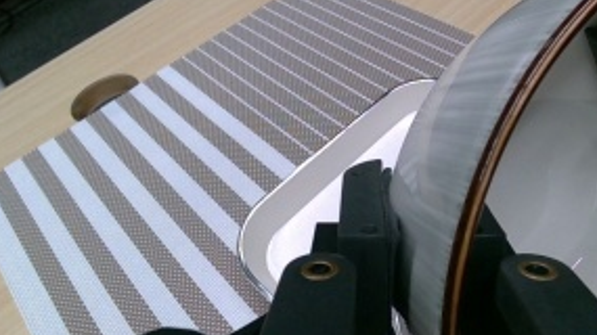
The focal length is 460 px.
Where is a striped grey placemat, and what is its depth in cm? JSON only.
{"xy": [112, 214], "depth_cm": 25.4}
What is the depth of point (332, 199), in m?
0.238
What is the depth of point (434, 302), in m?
0.071
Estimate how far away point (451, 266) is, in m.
0.068
